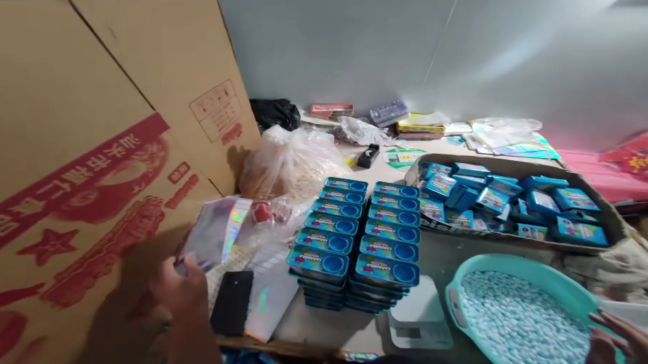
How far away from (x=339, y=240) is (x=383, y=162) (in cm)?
73.4

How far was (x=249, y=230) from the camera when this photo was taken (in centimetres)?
73.9

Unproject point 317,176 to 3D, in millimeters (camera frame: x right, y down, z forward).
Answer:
(-23, -31, 806)

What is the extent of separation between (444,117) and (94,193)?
1310mm

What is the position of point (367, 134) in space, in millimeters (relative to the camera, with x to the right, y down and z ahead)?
(204, -294, 1018)

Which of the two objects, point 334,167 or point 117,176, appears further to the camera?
point 334,167

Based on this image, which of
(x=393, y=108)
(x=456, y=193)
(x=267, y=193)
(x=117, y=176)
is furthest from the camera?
(x=393, y=108)

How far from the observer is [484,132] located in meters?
1.096

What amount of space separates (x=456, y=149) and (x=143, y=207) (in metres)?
1.186

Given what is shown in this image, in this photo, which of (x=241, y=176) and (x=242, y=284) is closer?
(x=242, y=284)

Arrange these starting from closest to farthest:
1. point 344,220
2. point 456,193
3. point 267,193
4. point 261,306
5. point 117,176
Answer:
point 344,220 → point 117,176 → point 261,306 → point 456,193 → point 267,193

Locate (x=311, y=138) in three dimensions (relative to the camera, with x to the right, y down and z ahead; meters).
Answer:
(-0.047, -0.219, 0.826)

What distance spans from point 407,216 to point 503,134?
1.140 meters

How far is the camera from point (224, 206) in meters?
0.569

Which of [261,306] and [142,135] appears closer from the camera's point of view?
[142,135]

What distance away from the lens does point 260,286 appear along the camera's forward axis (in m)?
0.660

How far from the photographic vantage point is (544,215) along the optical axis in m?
0.703

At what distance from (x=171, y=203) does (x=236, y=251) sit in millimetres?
289

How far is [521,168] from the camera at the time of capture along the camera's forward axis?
783 millimetres

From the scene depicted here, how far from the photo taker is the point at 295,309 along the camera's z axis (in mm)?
601

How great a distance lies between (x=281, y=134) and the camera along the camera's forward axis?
2.370 ft

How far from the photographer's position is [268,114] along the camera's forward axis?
103.3 cm

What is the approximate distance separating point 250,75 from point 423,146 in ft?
3.310
